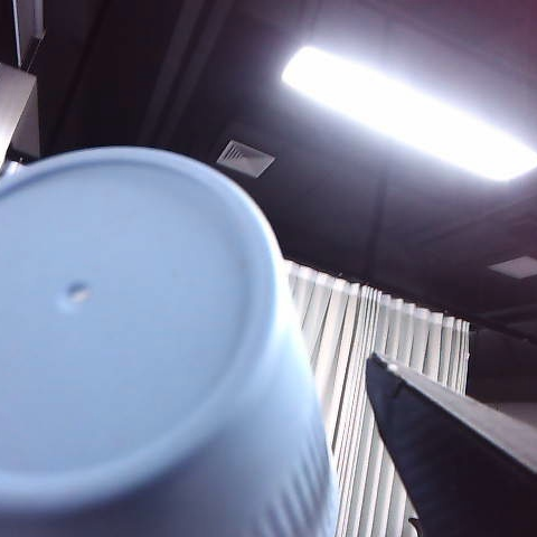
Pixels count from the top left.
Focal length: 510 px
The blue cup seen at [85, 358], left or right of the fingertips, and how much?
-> left: 1.6cm
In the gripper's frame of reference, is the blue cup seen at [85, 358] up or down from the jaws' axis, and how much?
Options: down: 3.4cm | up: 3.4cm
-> up: 3.4cm
